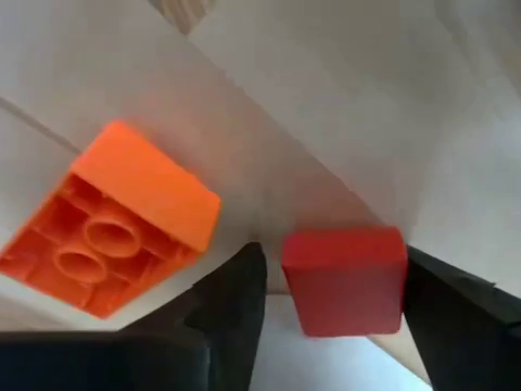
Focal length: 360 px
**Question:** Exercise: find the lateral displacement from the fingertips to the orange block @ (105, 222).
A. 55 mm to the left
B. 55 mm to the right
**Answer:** A

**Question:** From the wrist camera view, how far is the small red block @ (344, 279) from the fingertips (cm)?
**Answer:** 1.0 cm

